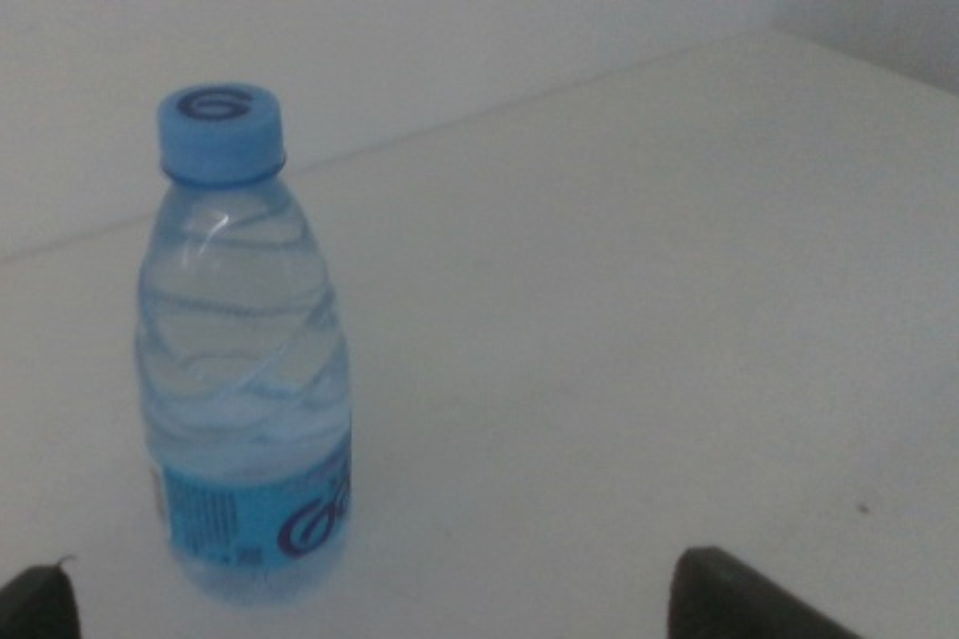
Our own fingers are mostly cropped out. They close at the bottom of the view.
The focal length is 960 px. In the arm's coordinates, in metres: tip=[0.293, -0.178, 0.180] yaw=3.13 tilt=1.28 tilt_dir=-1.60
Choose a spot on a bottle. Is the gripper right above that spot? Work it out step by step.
Bottle: at (250, 405)
Where the gripper would land: below the image
Error right in the image ~ -0.028 m
Error up in the image ~ 0.143 m
Image right, in the arm's axes = (cos(yaw), sin(yaw)) = (cos(3.13), sin(3.13)) = (-1.000, 0.012)
Image up, in the arm's axes = (-sin(yaw), cos(yaw)) = (-0.012, -1.000)
Move = error right * image right + error up * image up = -0.028 * (-1.000, 0.012) + 0.143 * (-0.012, -1.000) = (0.026, -0.143) m
Target = tip + move = (0.293, -0.178) + (0.026, -0.143) = (0.319, -0.321) m
Distance to move = sqrt(0.026**2 + (-0.143)**2) = 0.145 m
Lined up (within 0.02 m)? 0.145 >= 0.02, so no
